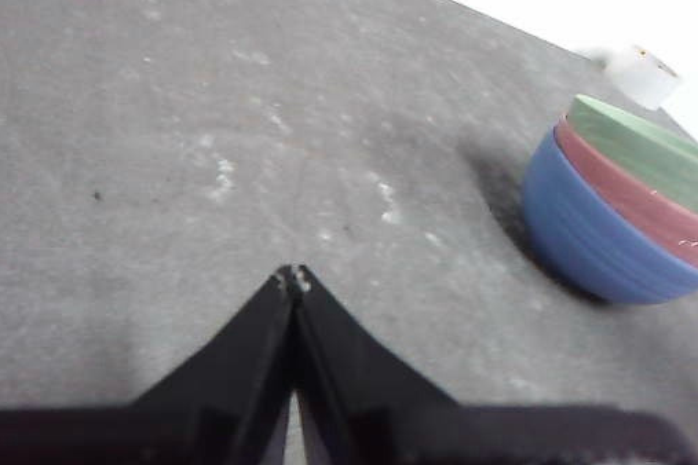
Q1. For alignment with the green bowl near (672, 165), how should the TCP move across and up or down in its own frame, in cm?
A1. right: 22.2 centimetres; down: 6.0 centimetres

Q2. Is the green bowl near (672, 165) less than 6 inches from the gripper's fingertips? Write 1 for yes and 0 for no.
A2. 0

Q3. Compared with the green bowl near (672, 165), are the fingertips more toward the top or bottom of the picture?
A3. bottom

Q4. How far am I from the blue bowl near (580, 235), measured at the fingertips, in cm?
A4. about 33.7 centimetres

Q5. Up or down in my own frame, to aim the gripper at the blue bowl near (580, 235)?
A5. down

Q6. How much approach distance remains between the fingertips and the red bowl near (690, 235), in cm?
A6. about 21.9 centimetres

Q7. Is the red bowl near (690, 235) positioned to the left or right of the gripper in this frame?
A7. right

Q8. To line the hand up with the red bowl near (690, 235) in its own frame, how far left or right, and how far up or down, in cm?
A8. right: 23.6 centimetres; down: 10.1 centimetres

